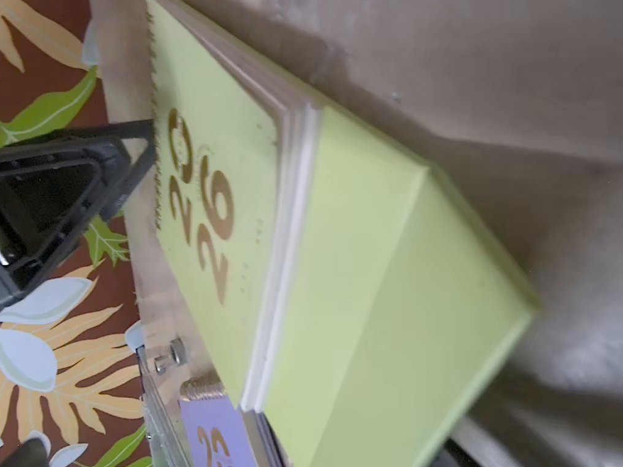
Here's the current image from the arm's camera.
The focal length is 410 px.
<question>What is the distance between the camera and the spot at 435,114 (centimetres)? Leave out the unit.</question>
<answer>10.0</answer>
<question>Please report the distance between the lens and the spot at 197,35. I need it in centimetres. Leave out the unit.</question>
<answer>16.3</answer>
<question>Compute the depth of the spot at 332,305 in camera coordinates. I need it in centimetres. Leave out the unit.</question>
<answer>13.1</answer>
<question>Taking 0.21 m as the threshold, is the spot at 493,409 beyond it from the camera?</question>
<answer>no</answer>
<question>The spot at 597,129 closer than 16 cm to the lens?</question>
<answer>yes</answer>
